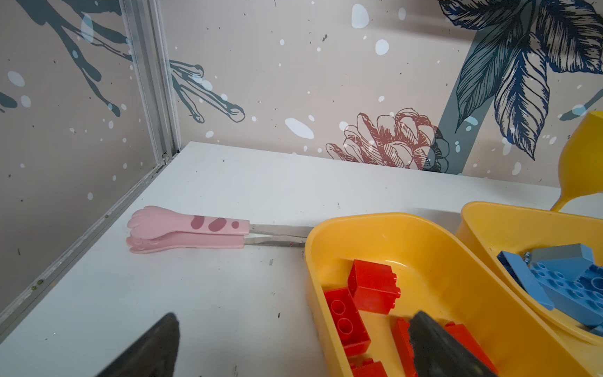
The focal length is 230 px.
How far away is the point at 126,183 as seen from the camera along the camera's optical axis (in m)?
0.399

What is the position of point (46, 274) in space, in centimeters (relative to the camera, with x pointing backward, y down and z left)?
(-27.1, 9.6, 30.6)

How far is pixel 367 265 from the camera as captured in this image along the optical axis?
0.242 m

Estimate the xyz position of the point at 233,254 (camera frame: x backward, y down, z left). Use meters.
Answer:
(-0.272, 0.071, 0.079)

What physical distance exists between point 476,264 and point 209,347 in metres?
0.247

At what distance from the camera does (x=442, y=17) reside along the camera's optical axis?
0.400m

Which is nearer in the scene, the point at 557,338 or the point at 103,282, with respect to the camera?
the point at 557,338

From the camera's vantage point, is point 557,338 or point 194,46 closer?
point 557,338

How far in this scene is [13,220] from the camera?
23.7cm

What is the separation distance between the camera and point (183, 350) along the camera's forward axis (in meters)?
0.190

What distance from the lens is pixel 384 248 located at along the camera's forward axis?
281 millimetres

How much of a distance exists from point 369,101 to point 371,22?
0.397ft

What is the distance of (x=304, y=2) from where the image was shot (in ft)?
1.274

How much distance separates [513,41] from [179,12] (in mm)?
573

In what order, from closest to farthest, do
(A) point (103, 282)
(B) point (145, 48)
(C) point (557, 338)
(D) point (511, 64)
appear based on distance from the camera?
(C) point (557, 338)
(A) point (103, 282)
(B) point (145, 48)
(D) point (511, 64)

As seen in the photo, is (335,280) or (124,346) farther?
(335,280)

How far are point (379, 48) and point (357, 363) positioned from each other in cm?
43.9

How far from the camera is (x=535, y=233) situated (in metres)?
0.324

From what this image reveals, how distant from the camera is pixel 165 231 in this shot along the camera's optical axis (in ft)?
0.796

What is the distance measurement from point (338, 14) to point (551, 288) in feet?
1.482

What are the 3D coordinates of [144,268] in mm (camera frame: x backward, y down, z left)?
(-244, 79, 166)

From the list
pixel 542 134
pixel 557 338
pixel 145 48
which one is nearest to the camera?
pixel 557 338

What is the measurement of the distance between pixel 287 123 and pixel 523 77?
1.451 feet
